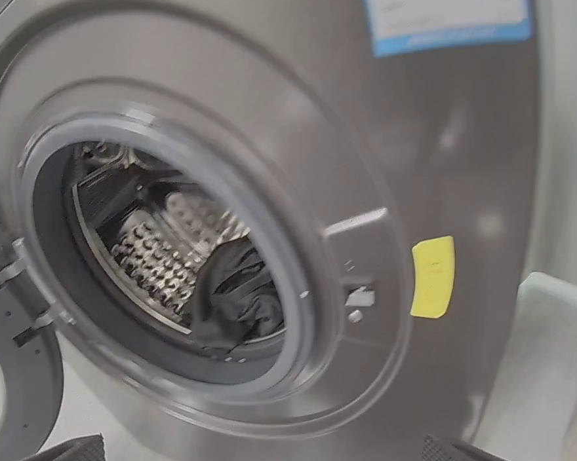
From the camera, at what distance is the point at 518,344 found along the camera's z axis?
643 millimetres

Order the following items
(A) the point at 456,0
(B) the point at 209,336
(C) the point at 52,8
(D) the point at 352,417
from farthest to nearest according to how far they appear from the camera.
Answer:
(B) the point at 209,336 → (D) the point at 352,417 → (C) the point at 52,8 → (A) the point at 456,0

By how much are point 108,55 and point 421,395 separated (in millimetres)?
327

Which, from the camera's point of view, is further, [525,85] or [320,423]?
[320,423]

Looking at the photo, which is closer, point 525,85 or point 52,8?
point 525,85

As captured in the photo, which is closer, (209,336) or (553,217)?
(209,336)

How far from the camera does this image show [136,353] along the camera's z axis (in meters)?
0.38

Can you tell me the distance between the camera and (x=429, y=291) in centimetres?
19.2

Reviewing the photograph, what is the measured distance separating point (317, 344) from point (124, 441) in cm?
67.4

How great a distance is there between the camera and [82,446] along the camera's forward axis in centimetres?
7.3

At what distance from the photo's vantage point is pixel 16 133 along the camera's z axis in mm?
241

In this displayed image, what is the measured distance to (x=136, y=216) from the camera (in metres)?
0.61

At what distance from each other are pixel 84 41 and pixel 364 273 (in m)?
0.23

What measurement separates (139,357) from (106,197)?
0.894ft

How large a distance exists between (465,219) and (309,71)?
0.10 m

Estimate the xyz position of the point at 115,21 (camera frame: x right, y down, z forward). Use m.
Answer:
(-0.095, -0.122, 0.165)

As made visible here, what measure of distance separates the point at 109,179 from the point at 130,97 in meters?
0.39

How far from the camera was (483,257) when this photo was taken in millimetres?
172

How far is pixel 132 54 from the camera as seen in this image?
176 mm

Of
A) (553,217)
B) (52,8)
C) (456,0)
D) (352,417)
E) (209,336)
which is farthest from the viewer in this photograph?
(553,217)

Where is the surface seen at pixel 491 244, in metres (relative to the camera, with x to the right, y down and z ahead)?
(0.107, 0.006, 0.167)

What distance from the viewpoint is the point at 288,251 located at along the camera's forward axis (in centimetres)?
21.6

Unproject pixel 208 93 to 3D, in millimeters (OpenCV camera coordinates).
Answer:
(-43, -76, 179)
